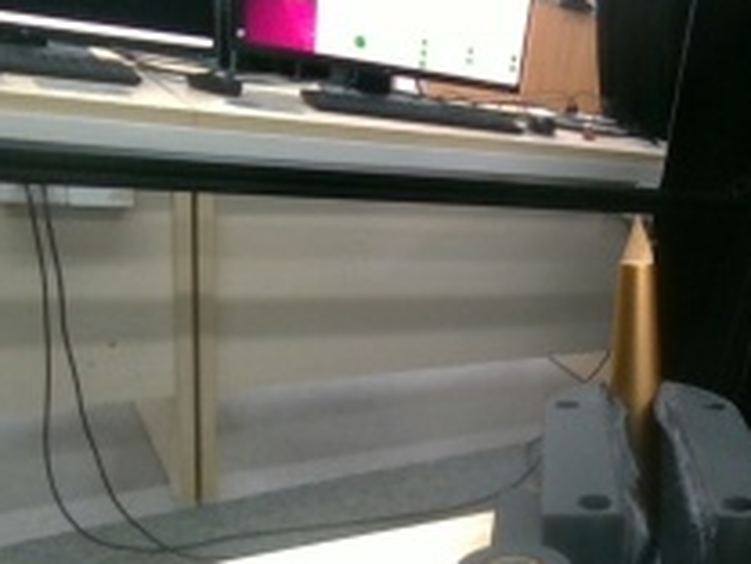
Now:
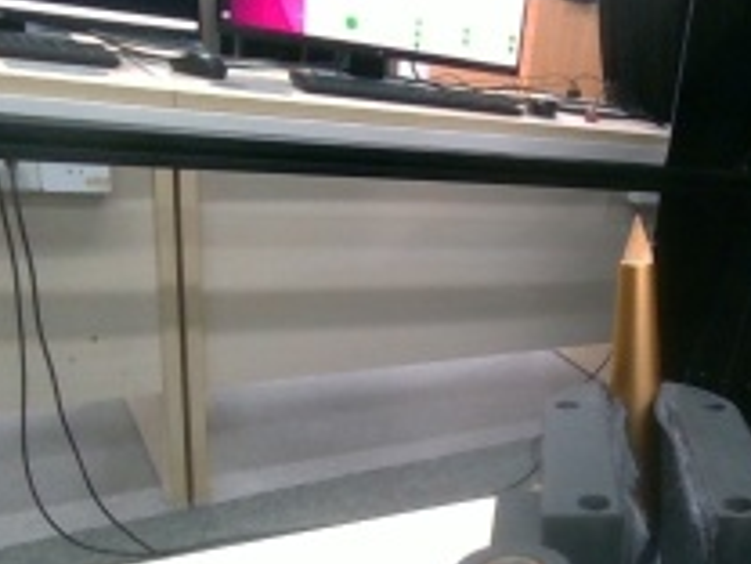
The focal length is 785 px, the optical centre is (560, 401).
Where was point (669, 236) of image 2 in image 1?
[665, 249]
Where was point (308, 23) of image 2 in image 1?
[319, 41]
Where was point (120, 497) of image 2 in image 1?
[131, 494]
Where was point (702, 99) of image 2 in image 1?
[696, 123]
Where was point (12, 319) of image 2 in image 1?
[38, 326]
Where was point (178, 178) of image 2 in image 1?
[196, 193]
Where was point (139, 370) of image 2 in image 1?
[152, 374]
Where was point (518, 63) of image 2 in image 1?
[518, 80]
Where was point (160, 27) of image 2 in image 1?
[178, 44]
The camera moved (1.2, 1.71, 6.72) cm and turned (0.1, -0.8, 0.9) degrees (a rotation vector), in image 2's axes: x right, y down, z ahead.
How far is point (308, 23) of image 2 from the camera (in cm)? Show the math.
Same point in image 1: (319, 41)
Lens distortion: small
With the camera's turn undone = (319, 41) rotated by (-0.1, 0.8, -0.9) degrees = (326, 48)
Parallax in y = 48 - 23 = 25 px
Pixels from centre = 48 - 401 = -353 px
Depth = (focal length * move down - pixels from centre * move ahead) / parallax = (785 * 1.71 - (-353) * 6.72) / 25 = (1342.35 - (-2372.16)) / 25 = 3714.51 / 25 = 148.6 cm
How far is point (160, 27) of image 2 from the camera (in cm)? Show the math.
Same point in image 1: (178, 44)
Lens distortion: small
With the camera's turn undone = (178, 44) rotated by (-0.1, 0.8, -0.9) degrees = (186, 54)
Parallax in y = 54 - 27 = 27 px
Pixels from centre = 54 - 401 = -347 px
Depth = (focal length * move down - pixels from centre * move ahead) / parallax = (785 * 1.71 - (-347) * 6.72) / 27 = (1342.35 - (-2331.84)) / 27 = 3674.19 / 27 = 136.1 cm
